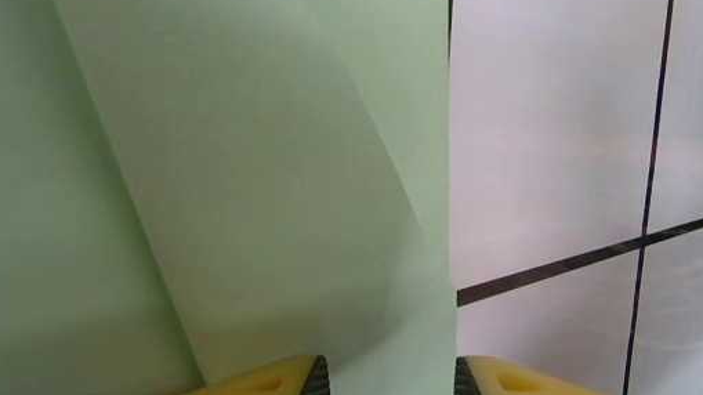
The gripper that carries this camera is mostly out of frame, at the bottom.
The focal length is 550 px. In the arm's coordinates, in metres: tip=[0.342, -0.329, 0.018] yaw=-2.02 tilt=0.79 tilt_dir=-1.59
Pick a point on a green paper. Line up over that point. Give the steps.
Green paper: at (64, 340)
Going straight down, the gripper lands at: (333, 347)
Gap right in the image ≈ -0.045 m
Gap up in the image ≈ 0.018 m
Image right, in the arm's axes = (cos(yaw), sin(yaw)) = (cos(-2.02), sin(-2.02)) = (-0.434, -0.901)
Image up, in the arm's axes = (-sin(yaw), cos(yaw)) = (0.901, -0.434)
Move = gap right · image right + gap up · image up = -0.045 · (-0.434, -0.901) + 0.018 · (0.901, -0.434) = (0.036, 0.033) m
Goal = tip + move = (0.342, -0.329) + (0.036, 0.033) = (0.378, -0.296) m
Length of the move = √(0.036² + 0.033²) = 0.049 m
Lined up already (within 0.02 m)? 0.049 ≥ 0.02, so no
